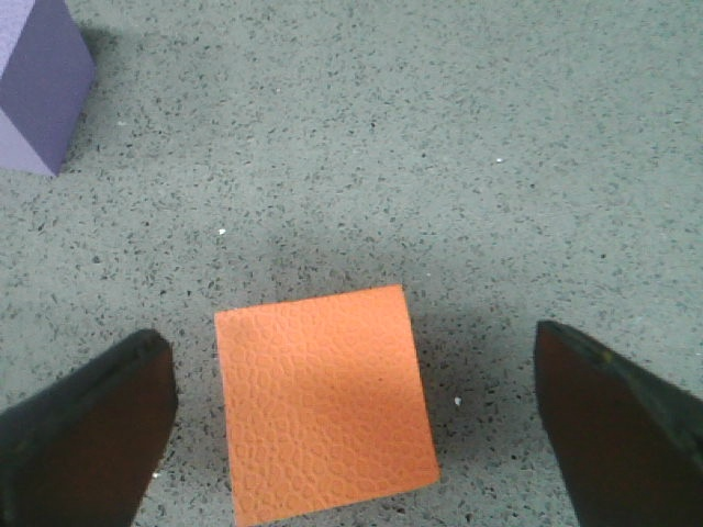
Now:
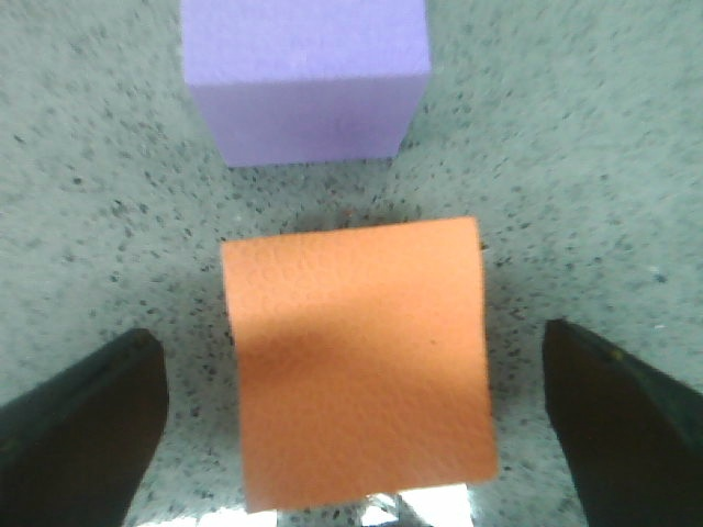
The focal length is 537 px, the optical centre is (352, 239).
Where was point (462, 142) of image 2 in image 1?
[117, 177]
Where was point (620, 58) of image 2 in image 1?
[273, 145]
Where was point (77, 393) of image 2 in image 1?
on the gripper
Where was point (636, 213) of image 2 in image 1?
[237, 263]
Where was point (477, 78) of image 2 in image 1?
[150, 133]
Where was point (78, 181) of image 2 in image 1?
out of view
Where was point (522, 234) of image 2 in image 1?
[134, 258]
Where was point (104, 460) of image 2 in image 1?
on the gripper
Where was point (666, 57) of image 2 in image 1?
[311, 153]
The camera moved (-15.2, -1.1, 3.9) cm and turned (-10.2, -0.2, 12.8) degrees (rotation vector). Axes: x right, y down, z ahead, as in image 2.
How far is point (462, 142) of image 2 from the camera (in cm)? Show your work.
Same point in image 1: (117, 177)
Lens distortion: small
Without the rotation = (117, 177) rotated by (10.2, 0.2, -12.8) degrees = (94, 134)
Parallax in x = 94 - 462 = -368 px
Pixels from centre = 94 - 352 = -258 px
Depth = (focal length * move right - pixels from centre * move ahead) / parallax = (537 * (-15.2) - (-258) * 3.9) / (-368) = (-8162.4 - (-1006.2)) / (-368) = -7156.2 / (-368) = 19.4 cm
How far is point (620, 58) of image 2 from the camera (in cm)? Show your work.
Same point in image 1: (273, 145)
Lens distortion: small
Without the rotation = (273, 145) rotated by (10.2, 0.2, -12.8) degrees = (241, 64)
Parallax in x = 241 - 620 = -379 px
Pixels from centre = 241 - 352 = -111 px
Depth = (focal length * move right - pixels from centre * move ahead) / parallax = (537 * (-15.2) - (-111) * 3.9) / (-379) = (-8162.4 - (-432.9)) / (-379) = -7729.5 / (-379) = 20.4 cm
